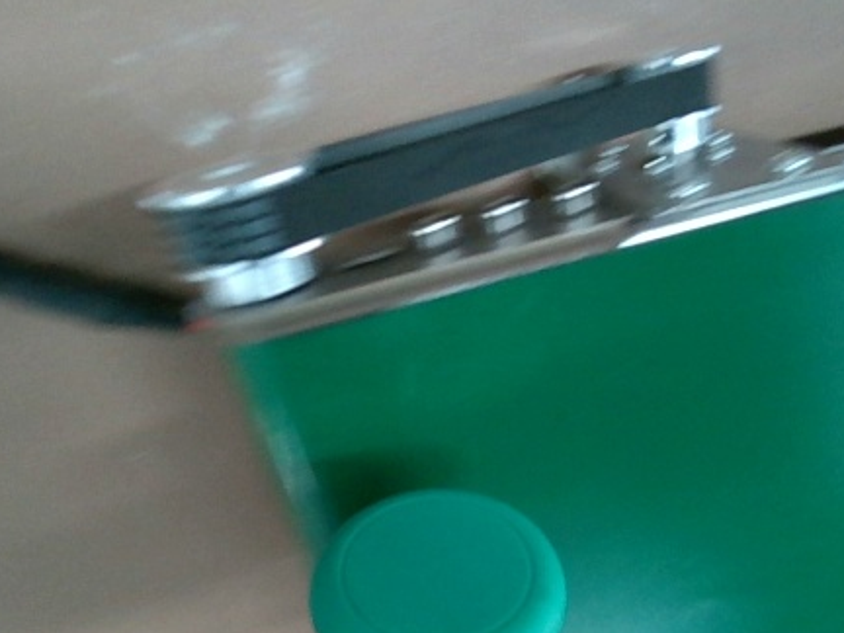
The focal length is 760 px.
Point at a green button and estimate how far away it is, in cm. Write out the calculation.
Position in the image: (436, 598)
Opposite edges: (311, 594), (563, 594)
Size in the image = 563 - 311 = 252 px
True size: about 4.0 cm
Distance = focal length * true size / size in the image = 760 * 4.0 / 252 = 12.1 cm
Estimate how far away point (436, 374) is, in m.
0.152
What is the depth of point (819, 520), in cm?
20.3
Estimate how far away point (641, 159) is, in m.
0.173
